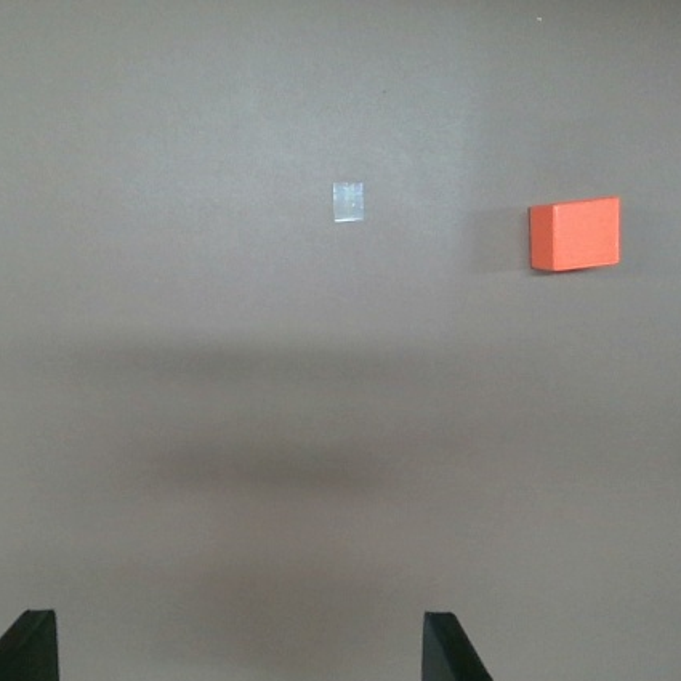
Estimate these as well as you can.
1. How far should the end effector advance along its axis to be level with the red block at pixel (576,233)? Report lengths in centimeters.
31.0 cm.
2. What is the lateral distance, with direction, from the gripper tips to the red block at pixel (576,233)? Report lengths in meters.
Right by 0.230 m.
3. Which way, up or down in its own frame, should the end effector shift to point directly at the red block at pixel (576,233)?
Up.
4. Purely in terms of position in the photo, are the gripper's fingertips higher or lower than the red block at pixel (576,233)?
Lower.
